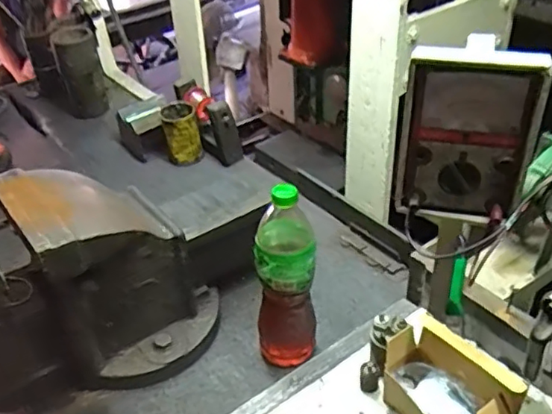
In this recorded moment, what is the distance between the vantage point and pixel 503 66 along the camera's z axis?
54.8 centimetres

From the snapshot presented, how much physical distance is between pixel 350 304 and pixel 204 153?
492 millimetres

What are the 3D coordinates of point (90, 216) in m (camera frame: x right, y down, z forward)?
(-0.228, 0.012, 0.716)

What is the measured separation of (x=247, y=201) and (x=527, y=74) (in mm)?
472

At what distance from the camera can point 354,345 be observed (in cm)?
81.4

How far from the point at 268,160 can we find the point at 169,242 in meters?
0.793

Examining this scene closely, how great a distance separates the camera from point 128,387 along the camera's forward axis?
0.787m

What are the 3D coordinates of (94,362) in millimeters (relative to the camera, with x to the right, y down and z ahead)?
(-238, 204, 761)

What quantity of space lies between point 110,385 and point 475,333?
49.3cm

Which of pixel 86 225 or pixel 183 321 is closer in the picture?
pixel 86 225

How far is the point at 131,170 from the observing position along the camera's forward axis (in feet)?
4.108

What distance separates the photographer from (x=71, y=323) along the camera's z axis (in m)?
0.712

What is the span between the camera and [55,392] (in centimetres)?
77.4

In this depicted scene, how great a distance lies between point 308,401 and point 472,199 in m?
0.322

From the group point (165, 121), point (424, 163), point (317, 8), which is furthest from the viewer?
point (317, 8)

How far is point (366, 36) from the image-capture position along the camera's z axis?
3.405ft

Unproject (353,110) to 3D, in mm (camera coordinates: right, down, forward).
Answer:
(145, -179, 1121)

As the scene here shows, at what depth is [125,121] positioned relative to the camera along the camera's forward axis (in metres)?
1.240

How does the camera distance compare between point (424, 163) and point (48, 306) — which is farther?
point (48, 306)

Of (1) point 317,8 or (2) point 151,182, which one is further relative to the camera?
(1) point 317,8

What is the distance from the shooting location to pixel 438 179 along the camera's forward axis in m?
0.621

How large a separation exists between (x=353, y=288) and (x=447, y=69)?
0.490 meters

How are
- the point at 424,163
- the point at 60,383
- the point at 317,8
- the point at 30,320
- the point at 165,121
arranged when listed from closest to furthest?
1. the point at 424,163
2. the point at 30,320
3. the point at 60,383
4. the point at 165,121
5. the point at 317,8
